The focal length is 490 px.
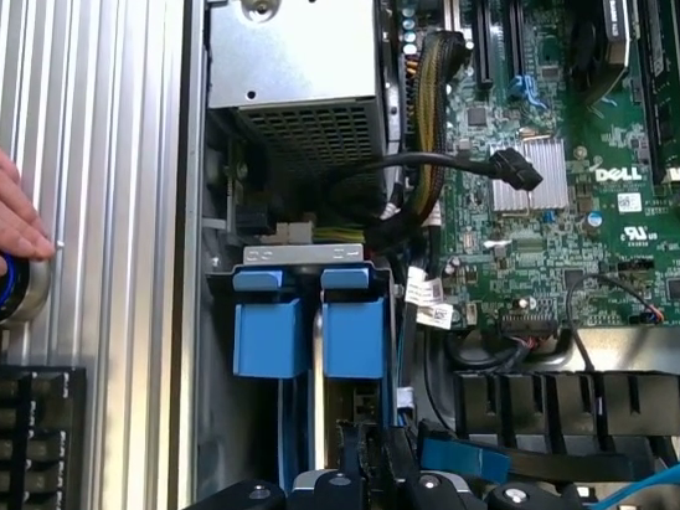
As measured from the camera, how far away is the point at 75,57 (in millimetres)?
392

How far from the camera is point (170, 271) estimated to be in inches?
13.97

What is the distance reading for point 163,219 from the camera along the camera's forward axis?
1.188 ft

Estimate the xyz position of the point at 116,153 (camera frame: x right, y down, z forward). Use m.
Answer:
(-0.174, -0.079, 0.375)

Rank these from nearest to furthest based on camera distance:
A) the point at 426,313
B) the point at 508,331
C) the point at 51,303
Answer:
1. the point at 426,313
2. the point at 508,331
3. the point at 51,303

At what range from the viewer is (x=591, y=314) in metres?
0.29

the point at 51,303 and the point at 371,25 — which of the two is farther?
the point at 51,303

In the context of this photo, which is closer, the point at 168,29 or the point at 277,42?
the point at 277,42

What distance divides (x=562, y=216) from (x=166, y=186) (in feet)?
0.91

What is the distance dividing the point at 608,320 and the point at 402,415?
0.16m

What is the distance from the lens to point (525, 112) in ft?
1.03

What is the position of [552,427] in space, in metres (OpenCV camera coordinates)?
(0.096, 0.077, 0.219)

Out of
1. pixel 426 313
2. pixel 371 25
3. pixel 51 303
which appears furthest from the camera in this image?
pixel 51 303

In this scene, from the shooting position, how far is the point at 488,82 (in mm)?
312

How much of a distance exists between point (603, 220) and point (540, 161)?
53mm

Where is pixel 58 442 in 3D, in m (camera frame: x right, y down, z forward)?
(-0.187, 0.125, 0.319)

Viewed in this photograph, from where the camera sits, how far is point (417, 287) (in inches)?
9.81

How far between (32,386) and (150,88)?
0.23 metres

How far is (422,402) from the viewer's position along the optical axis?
30.1 cm

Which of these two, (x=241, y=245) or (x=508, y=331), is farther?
(x=508, y=331)

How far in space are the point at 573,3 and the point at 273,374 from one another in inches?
10.95

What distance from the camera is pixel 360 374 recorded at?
17.1 cm

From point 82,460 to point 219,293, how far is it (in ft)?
0.79
